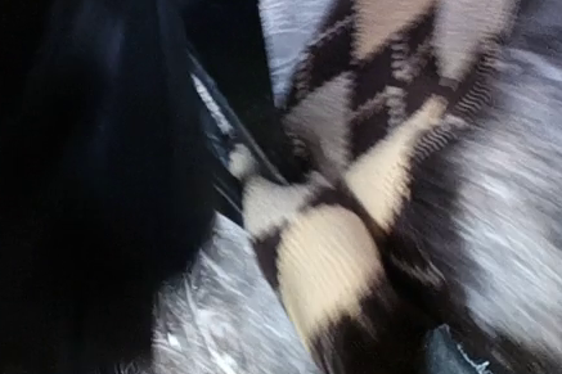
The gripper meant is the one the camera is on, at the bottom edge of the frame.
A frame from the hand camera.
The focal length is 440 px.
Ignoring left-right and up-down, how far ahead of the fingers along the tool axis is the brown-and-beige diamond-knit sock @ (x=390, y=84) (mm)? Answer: About 60 mm.
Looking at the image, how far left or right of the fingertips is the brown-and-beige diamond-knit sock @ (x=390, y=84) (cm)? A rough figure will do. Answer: Right by 5 cm.
